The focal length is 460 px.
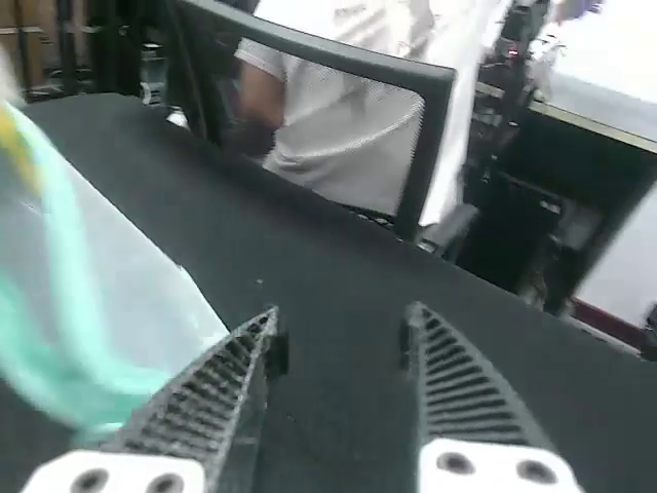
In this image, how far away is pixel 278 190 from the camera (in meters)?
0.536

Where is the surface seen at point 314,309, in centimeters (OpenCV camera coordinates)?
(-0.7, 6.0, 40.1)

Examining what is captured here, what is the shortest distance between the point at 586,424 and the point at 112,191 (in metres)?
0.474

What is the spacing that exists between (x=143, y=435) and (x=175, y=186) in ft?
1.464

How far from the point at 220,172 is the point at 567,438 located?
0.424 m

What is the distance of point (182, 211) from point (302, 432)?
0.843 feet

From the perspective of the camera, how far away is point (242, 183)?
533mm

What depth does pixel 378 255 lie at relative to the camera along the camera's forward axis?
0.481m

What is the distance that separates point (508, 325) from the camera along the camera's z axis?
437 mm

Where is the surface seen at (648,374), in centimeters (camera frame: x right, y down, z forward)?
(29.6, 12.2, 42.3)

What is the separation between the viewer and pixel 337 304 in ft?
1.351

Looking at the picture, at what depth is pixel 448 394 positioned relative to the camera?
92 millimetres

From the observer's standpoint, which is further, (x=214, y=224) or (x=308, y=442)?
(x=214, y=224)

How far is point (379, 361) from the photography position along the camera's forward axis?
1.221 feet

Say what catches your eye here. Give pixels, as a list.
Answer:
- chair (412, 92)
- pouch (72, 308)

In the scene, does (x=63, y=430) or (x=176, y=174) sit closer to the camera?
(x=63, y=430)

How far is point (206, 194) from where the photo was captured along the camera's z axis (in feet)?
1.640

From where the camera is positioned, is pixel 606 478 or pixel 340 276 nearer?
pixel 606 478
